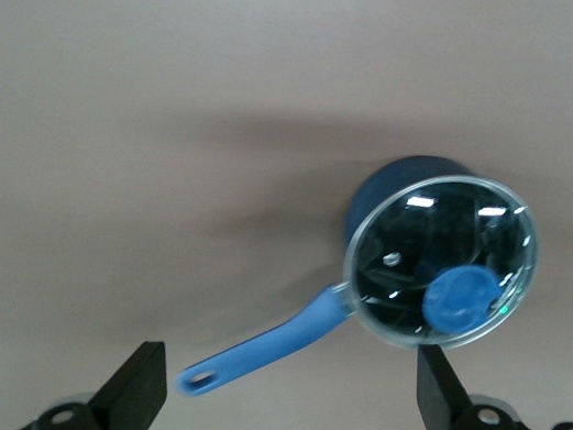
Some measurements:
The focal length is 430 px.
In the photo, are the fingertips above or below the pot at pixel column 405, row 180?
below

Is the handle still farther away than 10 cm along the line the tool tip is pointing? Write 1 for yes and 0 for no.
1

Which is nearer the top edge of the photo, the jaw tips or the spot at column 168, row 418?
the jaw tips

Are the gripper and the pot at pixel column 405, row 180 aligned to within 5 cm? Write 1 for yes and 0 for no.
0

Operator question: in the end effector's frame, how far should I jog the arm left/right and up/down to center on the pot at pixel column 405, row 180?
right: 8.2 cm, up: 5.3 cm

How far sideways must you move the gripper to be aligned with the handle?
left: 3.6 cm

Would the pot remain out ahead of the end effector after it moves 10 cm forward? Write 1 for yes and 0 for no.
1

